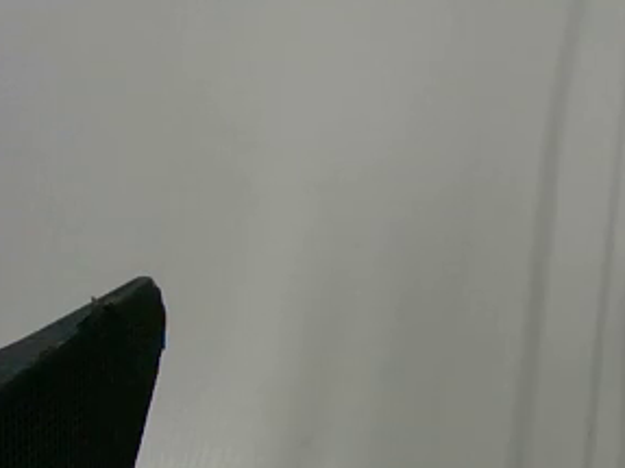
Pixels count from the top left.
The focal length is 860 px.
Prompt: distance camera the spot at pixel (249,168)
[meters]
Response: 0.445 m

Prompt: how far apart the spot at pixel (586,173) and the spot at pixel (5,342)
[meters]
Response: 0.304 m

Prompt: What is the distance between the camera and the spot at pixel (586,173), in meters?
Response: 0.454 m

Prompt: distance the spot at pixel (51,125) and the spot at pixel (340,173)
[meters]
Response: 0.149 m

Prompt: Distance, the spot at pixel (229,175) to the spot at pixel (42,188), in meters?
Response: 0.091 m

